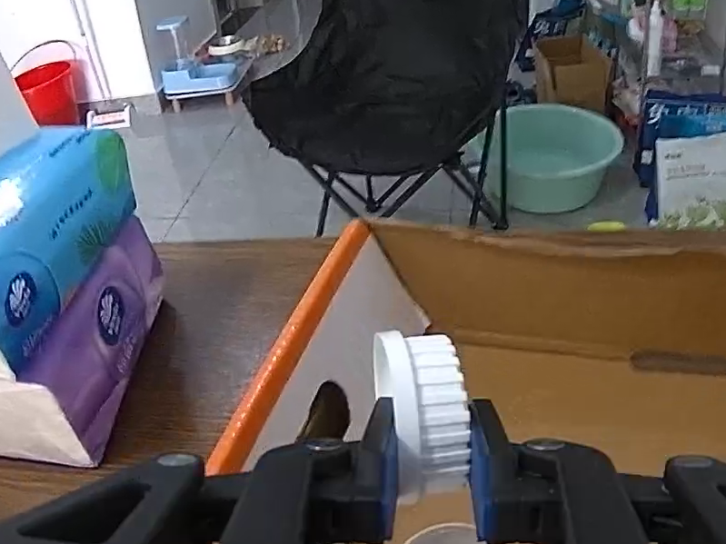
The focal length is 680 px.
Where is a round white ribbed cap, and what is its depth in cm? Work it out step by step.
Pixel: (417, 372)
Edge pixels: (409, 338), (443, 490)
Apparent size = √((443 − 409)² + (490 − 338)²) = 156 px
True size ≈ 3.3 cm
Distance from the camera = focal length × true size ÷ apparent size = 680 × 3.3 ÷ 156 = 14.4 cm
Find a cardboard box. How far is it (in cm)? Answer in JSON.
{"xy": [573, 74], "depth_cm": 199.5}
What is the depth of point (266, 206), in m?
1.97
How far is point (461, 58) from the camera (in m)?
1.47
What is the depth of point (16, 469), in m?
0.28
